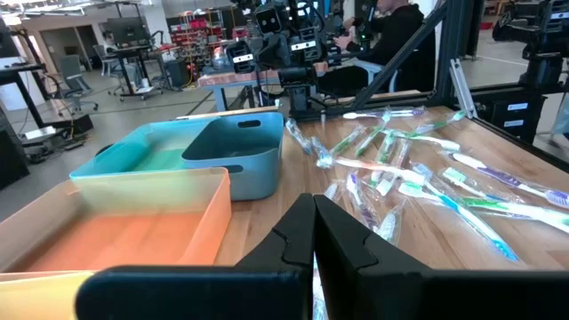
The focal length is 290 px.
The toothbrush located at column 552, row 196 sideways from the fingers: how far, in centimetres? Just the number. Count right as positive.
+31.0
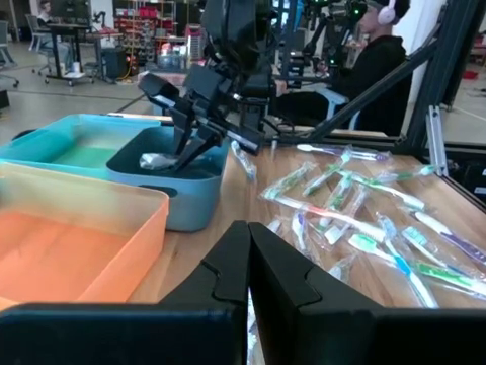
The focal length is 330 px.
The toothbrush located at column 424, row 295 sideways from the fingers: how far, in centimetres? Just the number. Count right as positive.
+19.4
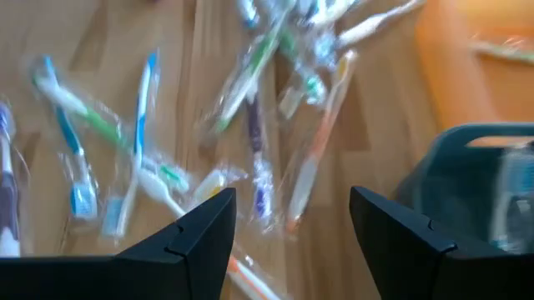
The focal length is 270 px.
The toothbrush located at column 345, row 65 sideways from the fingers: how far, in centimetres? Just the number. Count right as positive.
+6.2
